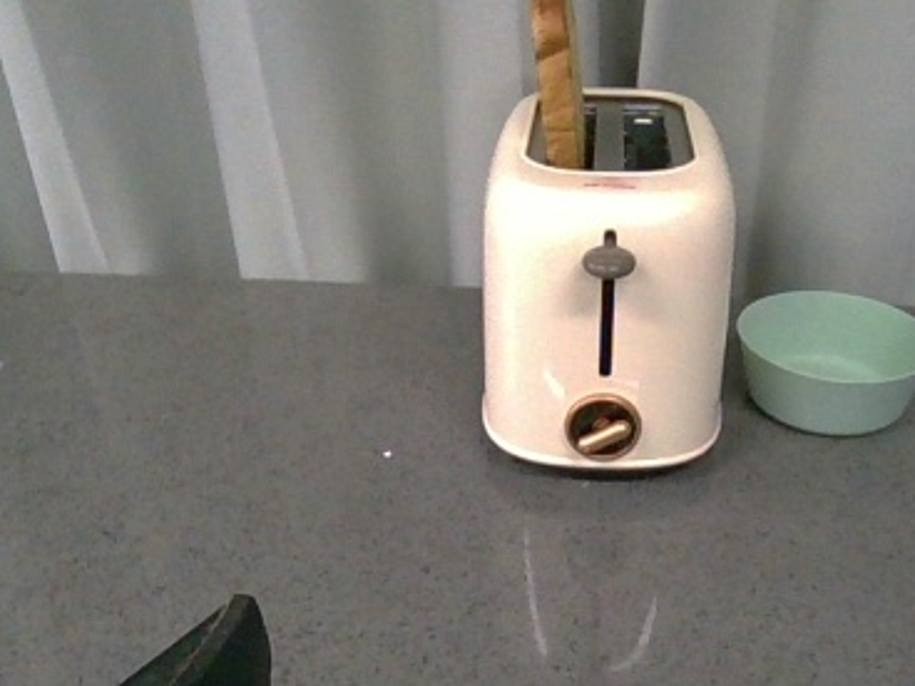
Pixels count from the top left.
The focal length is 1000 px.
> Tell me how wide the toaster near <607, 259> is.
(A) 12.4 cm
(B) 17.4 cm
(A) 12.4 cm
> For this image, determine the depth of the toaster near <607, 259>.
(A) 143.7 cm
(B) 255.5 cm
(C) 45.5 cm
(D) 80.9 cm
(C) 45.5 cm
